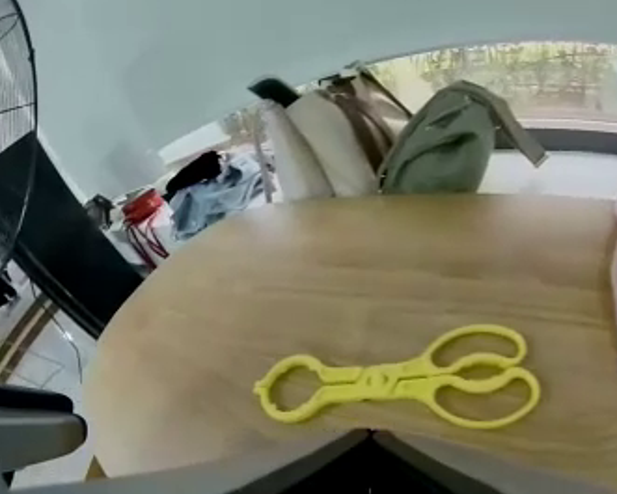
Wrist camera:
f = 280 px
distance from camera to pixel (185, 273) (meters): 0.508
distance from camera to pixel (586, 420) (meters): 0.100
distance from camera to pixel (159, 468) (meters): 0.217
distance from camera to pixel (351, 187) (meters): 0.486
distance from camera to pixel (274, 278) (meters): 0.372
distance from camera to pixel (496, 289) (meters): 0.213
